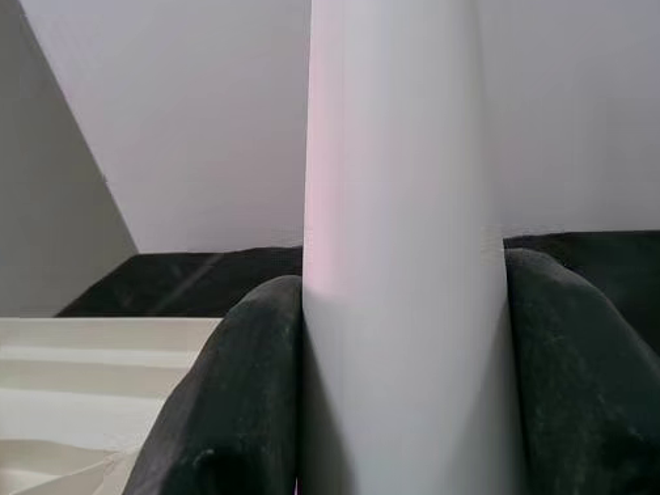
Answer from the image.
From the lens, the point at (256, 403) is about 61 millimetres away.
The distance separating the point at (328, 119) and the point at (155, 431) is roughly 50 millimetres.
The camera sees the point at (328, 119) at a depth of 82 millimetres.
The point at (388, 292) lies at roughly 71 millimetres from the camera.
From the viewpoint of this photo, the point at (155, 431) is 63 millimetres away.
Measured from the camera, the point at (345, 28) is 84 millimetres away.
The distance from the camera to the point at (313, 403) comes out to 74 millimetres.
The point at (512, 343) lies at roughly 75 millimetres from the camera.
